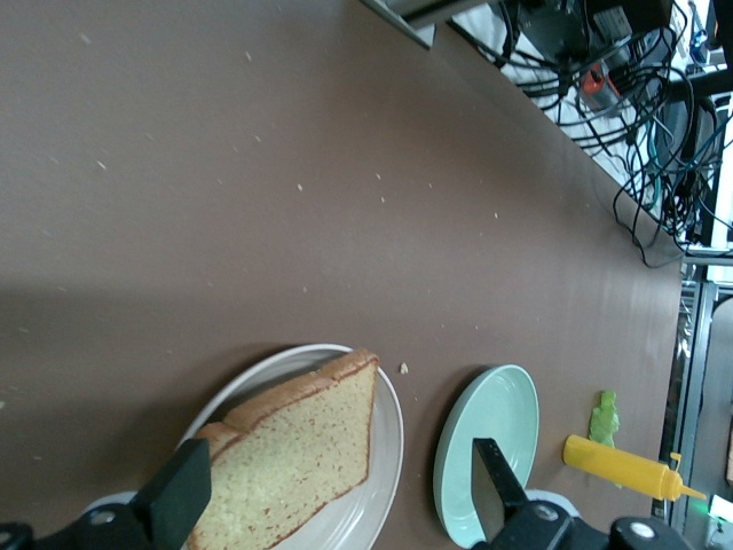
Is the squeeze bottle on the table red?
No, it's yellow.
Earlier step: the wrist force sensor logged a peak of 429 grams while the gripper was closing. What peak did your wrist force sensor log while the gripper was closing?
The wrist force sensor logged a peak of 429 grams.
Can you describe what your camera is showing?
My dark gripper fingers are over a brown table with bread on a white plate, a pale green plate, a yellow squeeze bottle and a small green item, with tangled cables off to the side.
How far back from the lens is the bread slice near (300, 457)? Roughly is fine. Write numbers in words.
twenty-seven centimetres
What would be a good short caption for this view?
Robot gripper above bread and plates
